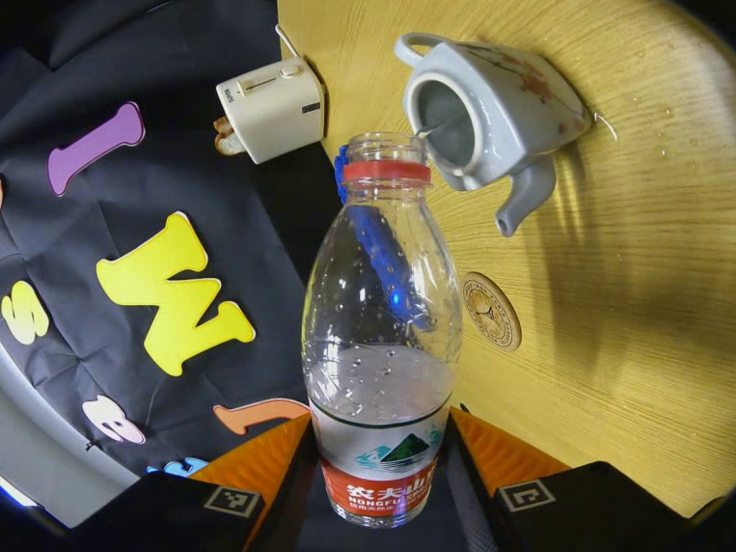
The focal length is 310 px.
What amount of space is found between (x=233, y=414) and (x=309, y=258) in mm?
503

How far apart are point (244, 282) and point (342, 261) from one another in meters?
0.607

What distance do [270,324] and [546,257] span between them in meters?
0.595

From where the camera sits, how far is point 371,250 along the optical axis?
0.315ft

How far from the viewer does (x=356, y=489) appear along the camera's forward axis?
10.4 cm

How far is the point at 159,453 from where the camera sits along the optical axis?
65.0 centimetres

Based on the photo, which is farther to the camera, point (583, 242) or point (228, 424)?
point (228, 424)

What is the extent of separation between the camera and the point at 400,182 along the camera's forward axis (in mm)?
99

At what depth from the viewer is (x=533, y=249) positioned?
0.200 metres

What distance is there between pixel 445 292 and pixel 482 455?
72 millimetres

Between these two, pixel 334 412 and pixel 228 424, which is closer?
pixel 334 412

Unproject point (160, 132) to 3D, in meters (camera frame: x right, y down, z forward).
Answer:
(-0.512, -0.404, 0.553)

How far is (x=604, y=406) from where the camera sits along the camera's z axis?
175mm

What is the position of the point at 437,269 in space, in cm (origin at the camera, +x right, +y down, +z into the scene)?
(2.3, -0.2, 10.0)

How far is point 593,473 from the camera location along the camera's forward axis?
0.192 ft

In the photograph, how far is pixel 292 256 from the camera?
652 mm

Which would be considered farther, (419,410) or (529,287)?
(529,287)

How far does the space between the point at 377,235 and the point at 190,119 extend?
0.761 metres

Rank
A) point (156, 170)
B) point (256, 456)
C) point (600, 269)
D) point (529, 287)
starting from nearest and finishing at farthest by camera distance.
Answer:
point (256, 456), point (600, 269), point (529, 287), point (156, 170)

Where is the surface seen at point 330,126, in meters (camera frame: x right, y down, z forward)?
(-0.073, -0.319, 0.517)

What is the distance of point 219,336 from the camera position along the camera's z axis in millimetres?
643

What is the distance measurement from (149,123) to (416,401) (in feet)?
2.858

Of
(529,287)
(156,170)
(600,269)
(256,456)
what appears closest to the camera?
(256,456)
